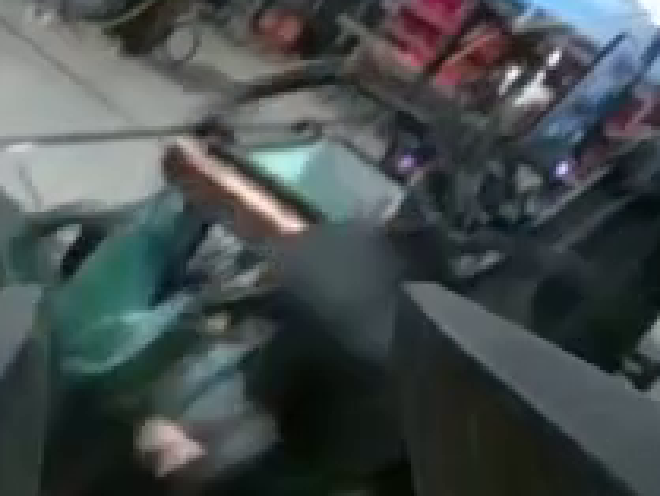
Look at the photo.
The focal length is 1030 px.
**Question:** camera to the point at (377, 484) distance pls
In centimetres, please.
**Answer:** Around 35.6 cm.

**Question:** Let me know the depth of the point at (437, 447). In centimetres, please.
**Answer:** Around 9.9 cm.

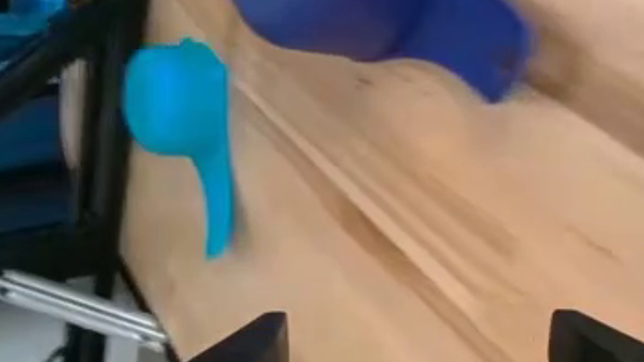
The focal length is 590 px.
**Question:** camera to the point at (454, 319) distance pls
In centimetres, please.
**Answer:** Around 23.0 cm.

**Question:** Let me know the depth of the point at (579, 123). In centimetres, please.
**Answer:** Around 18.2 cm.

